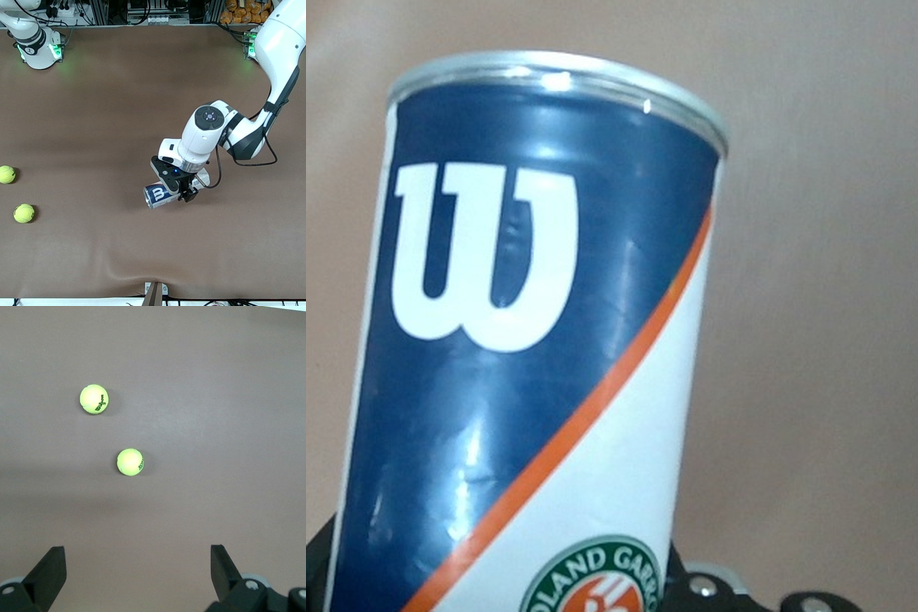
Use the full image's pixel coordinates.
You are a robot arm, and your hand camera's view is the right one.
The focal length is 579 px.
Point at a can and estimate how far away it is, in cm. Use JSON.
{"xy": [533, 395], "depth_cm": 9.4}
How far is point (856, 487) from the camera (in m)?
0.282
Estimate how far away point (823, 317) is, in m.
0.298
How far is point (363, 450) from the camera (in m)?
0.103
